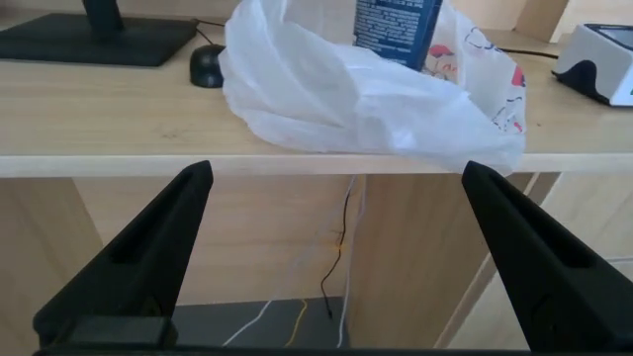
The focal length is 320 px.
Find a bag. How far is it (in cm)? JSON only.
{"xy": [321, 97], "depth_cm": 22.1}
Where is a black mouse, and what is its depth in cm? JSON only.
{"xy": [208, 78], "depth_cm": 33.8}
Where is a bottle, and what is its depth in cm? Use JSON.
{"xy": [394, 24], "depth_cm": 24.3}
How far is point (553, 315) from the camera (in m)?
0.080
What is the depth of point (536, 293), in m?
0.086
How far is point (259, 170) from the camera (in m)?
0.253
